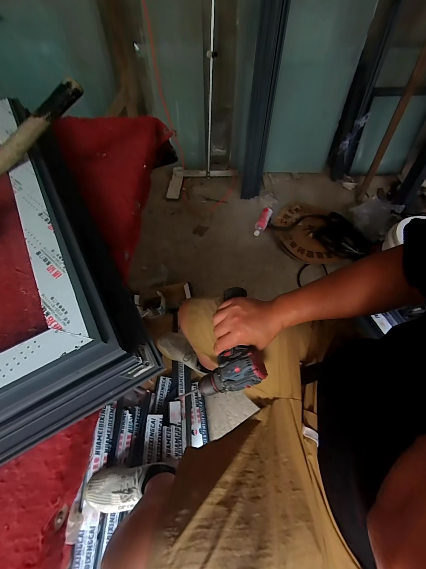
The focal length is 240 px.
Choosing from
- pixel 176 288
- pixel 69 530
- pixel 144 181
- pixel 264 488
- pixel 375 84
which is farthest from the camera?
pixel 375 84

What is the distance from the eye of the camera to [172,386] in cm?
98.3

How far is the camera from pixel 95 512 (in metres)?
0.717

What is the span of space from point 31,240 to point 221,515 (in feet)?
1.453

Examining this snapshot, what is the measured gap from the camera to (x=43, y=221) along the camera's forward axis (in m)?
0.285

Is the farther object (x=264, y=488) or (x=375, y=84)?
(x=375, y=84)

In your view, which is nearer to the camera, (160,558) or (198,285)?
(160,558)

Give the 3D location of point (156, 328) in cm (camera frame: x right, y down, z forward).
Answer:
(-26.8, 20.5, 113.1)

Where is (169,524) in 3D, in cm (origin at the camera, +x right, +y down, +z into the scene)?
(-6.1, 33.5, 33.5)

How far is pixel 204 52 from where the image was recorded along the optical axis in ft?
4.736

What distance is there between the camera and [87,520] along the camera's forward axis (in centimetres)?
71.1

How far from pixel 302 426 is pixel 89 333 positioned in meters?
0.368

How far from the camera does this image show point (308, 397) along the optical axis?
1.354 feet

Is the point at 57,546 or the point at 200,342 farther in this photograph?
the point at 200,342

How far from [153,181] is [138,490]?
5.577 ft

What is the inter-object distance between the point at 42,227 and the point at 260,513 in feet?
1.601

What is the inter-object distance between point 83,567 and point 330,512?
79.9 cm

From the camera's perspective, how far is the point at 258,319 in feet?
1.491

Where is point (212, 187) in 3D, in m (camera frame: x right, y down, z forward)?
(-0.004, -0.705, 1.746)

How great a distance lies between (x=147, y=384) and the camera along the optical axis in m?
0.962

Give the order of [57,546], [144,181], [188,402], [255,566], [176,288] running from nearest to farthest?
[57,546] < [255,566] < [144,181] < [188,402] < [176,288]

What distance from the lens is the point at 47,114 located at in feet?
1.060

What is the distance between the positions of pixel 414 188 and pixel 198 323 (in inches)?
67.37
